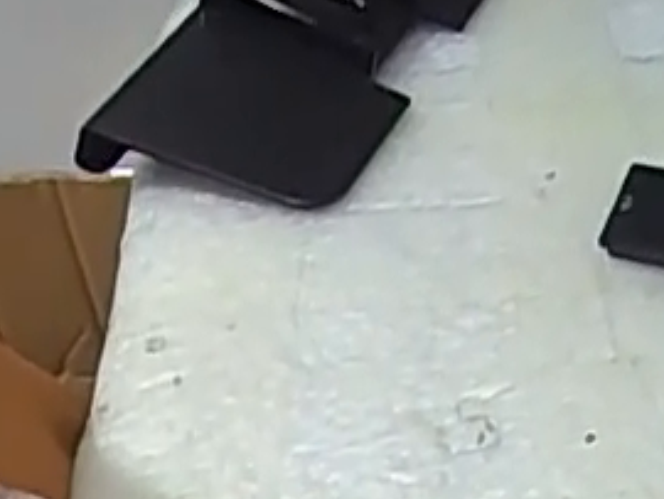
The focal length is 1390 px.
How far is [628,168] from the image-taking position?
376mm

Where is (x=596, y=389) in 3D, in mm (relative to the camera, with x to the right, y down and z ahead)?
(62, 33, 320)

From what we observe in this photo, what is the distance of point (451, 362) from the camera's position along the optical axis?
13.09 inches

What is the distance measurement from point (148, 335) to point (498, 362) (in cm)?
8.8

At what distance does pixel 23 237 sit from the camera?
3.365 feet

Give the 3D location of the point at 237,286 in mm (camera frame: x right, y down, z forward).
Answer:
(-24, 10, 359)

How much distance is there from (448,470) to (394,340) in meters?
0.041

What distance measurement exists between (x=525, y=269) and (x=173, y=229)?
97 millimetres

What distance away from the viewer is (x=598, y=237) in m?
0.354

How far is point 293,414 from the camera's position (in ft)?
1.065

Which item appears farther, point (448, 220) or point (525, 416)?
point (448, 220)

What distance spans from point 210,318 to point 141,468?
0.156ft

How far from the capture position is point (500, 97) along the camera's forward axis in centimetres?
41.5

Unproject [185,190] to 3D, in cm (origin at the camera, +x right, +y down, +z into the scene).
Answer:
(-4.0, -1.6, 39.3)

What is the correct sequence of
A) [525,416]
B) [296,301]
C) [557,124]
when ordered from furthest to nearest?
[557,124], [296,301], [525,416]

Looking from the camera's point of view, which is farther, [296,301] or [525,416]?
[296,301]

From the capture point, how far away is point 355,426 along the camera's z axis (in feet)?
1.050

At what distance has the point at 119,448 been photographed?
0.326 meters

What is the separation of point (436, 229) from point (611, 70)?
3.49 inches

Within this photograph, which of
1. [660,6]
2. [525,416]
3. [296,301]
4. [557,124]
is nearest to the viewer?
[525,416]

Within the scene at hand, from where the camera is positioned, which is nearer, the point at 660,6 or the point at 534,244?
the point at 534,244

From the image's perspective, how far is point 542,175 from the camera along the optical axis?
386mm
